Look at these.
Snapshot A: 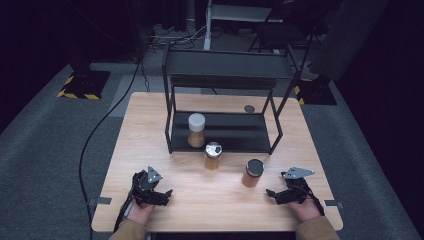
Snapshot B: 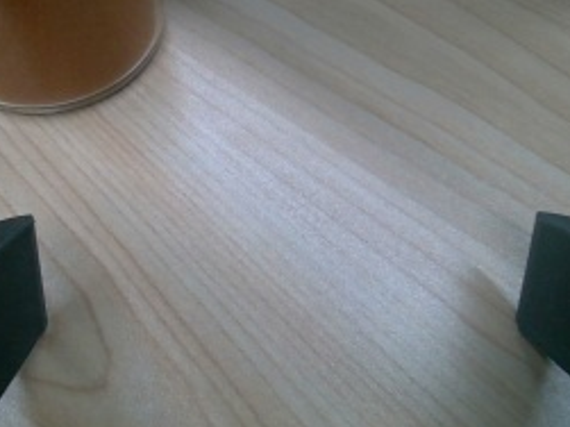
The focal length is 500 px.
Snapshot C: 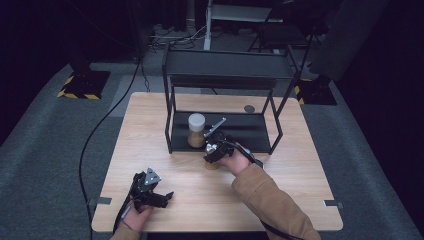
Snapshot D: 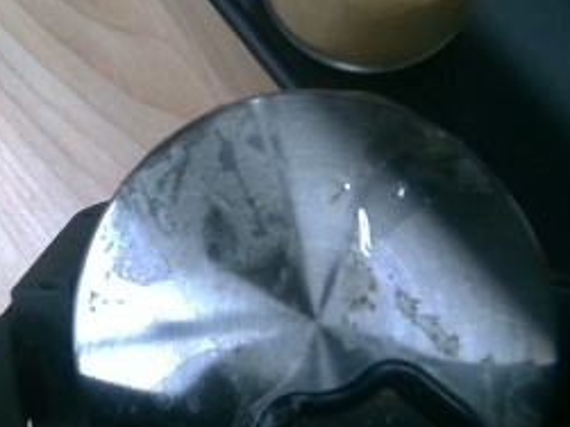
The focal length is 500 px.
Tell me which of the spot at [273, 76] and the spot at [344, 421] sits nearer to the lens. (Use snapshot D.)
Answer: spot at [344, 421]
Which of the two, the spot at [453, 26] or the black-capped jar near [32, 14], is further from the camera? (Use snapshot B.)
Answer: spot at [453, 26]
